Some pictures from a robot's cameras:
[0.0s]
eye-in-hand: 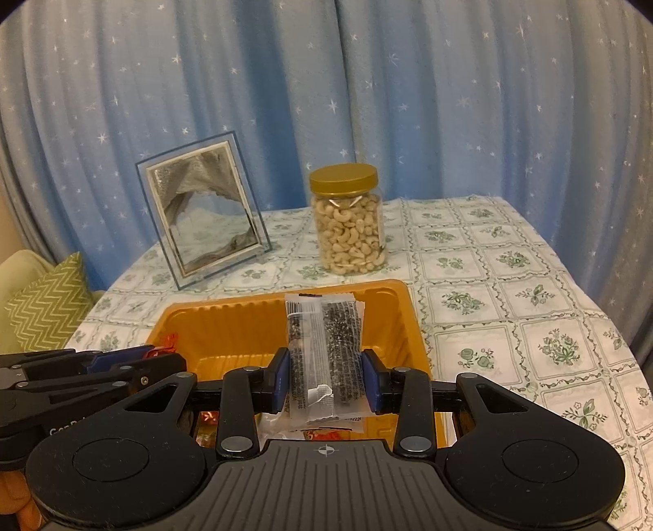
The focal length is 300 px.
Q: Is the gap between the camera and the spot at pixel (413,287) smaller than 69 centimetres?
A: Yes.
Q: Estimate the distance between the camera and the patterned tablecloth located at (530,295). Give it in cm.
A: 32.0
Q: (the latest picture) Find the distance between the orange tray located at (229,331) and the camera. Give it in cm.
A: 32.1
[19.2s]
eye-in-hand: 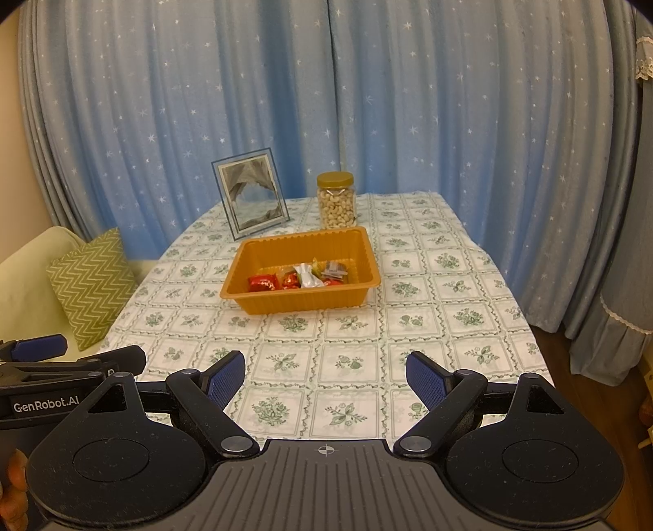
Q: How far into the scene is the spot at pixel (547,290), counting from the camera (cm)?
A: 120.5
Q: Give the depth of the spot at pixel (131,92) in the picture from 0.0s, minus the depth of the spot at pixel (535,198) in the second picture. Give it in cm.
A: -40.6
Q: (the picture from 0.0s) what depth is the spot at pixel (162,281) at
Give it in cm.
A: 50.2
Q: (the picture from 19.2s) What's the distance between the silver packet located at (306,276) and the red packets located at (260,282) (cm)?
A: 8.7
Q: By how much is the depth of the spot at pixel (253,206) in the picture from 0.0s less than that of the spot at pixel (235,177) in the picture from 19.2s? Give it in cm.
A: 25.5
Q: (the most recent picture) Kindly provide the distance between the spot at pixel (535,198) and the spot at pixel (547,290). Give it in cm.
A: 50.3
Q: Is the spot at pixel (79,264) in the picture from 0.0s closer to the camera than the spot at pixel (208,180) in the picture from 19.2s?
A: Yes.
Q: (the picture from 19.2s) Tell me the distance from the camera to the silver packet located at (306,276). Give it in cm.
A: 58.3
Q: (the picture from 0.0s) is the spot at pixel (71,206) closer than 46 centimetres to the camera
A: No.
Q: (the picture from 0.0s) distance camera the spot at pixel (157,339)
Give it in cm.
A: 28.6
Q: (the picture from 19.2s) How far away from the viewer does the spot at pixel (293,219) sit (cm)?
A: 87.5
